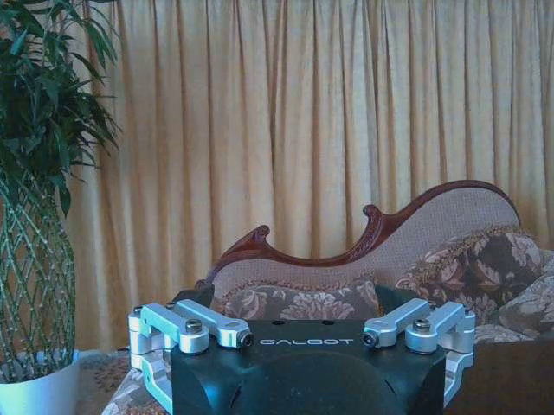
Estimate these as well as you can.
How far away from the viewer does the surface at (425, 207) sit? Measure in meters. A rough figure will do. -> Approximately 1.8 meters
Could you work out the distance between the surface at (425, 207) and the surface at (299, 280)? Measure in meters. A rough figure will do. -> Approximately 0.8 meters
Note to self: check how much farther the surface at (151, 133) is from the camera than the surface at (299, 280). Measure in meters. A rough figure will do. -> Approximately 0.5 meters
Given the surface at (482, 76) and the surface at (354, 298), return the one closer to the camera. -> The surface at (354, 298)
